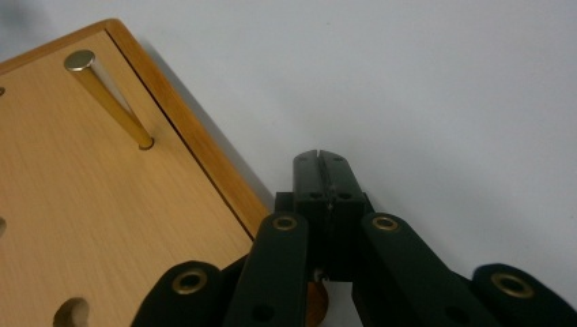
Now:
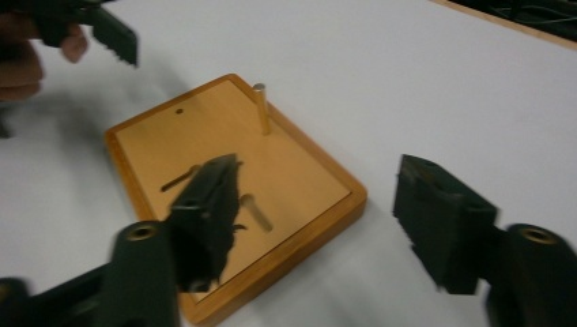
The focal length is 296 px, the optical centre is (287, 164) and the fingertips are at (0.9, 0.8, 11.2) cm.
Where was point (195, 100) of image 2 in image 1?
[33, 69]
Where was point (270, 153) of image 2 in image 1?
[144, 190]
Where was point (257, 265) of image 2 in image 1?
out of view
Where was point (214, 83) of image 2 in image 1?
[77, 37]
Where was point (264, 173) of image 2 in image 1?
[124, 242]
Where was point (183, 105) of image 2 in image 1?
[7, 80]
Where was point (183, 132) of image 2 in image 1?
out of view
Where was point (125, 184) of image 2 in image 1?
out of view
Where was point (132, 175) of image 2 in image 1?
out of view
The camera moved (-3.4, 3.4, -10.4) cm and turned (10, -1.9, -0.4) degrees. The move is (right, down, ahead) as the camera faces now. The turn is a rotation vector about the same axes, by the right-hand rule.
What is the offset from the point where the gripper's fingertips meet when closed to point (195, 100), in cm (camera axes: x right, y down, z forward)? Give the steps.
In image 1: (33, 69)
Lens distortion: small
Corrected for the turn = (33, 69) rotated by (-10, 1.9, 0.4) degrees = (59, 124)
Parallax in x = 59 − 195 = -136 px
Pixels from centre = 59 − 287 = -228 px
Depth = (focal length × move right − pixels from centre × move ahead) / parallax = (296 × (-3.4) − (-228) × (-10.4)) / (-136) = (-1006.4 − 2371.2) / (-136) = -3377.6 / (-136) = 24.8 cm
Right of the camera = (x − centre x) × depth / focal length = (195 − 287) × 24.8 / 296 = -7.7 cm
Down from the camera = (y − centre y) × depth / focal length = (100 − 164) × 24.8 / 296 = -5.4 cm
From the fingertips = (right, down, depth) − fingertips = (-7.7, -5.4, 24.8) − (0.9, 0.8, 11.2) = (-8.6, -6.2, 13.6) cm
Would the fingertips close on that exact spot? no
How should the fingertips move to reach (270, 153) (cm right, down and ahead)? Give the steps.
In image 1: (144, 190)
Lens distortion: small
Corrected for the turn = (144, 190) rotated by (-10, 1.9, 0.4) degrees = (151, 242)
Parallax in x = 151 − 270 = -119 px
Pixels from centre = 151 − 287 = -136 px
Depth = (focal length × move right − pixels from centre × move ahead) / parallax = (296 × (-3.4) − (-136) × (-10.4)) / (-119) = (-1006.4 − 1414.4) / (-119) = -2420.8 / (-119) = 20.3 cm
Right of the camera = (x − centre x) × depth / focal length = (270 − 287) × 20.3 / 296 = -1.2 cm
Down from the camera = (y − centre y) × depth / focal length = (153 − 164) × 20.3 / 296 = -0.8 cm
From the fingertips = (right, down, depth) − fingertips = (-1.2, -0.8, 20.3) − (0.9, 0.8, 11.2) = (-2.1, -1.6, 9.1) cm
Would the fingertips close on that exact spot? no
